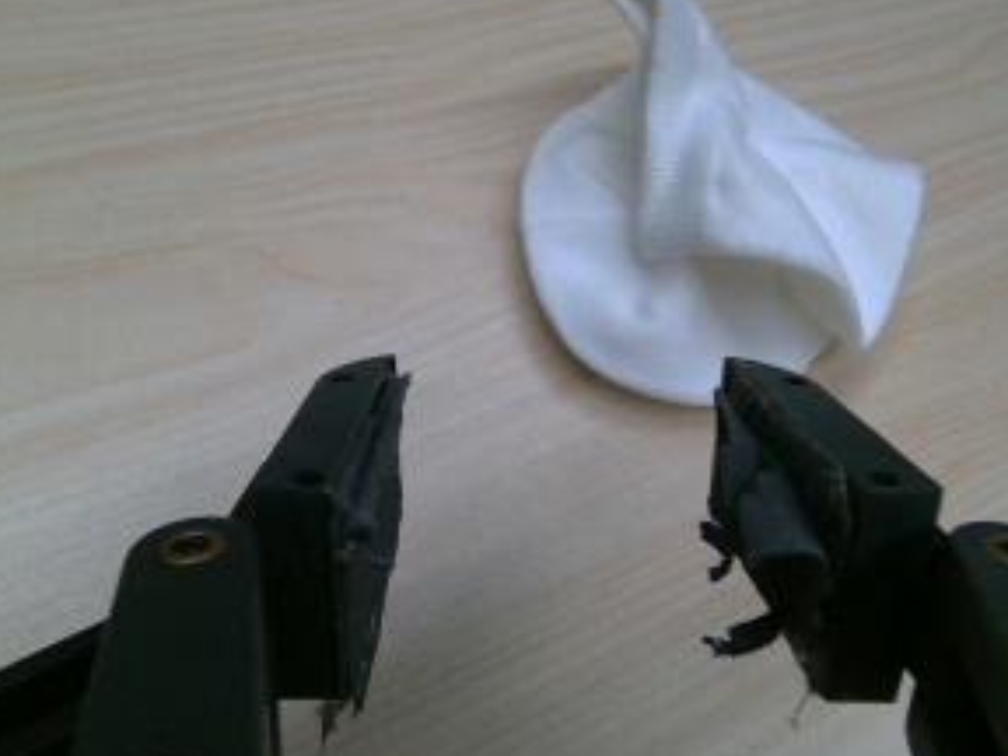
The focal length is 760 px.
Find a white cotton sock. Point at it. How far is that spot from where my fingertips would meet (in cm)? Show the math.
Where the fingertips would meet: pixel (562, 432), depth ≈ 11.4 cm
White cotton sock: pixel (722, 222), depth ≈ 14.2 cm
Ahead = object depth - fingertip depth = 14.2 - 11.4 = 2.8 cm
Right of the fingertips ≈ 3.2 cm
Down from the fingertips ≈ -3.7 cm
Distance = √(ahead² + right² + down²) = √(2.8² + 3.2² + (-3.7)²) = 5.6 cm
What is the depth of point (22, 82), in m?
0.175
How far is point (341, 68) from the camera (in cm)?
19.5
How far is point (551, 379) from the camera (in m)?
0.156
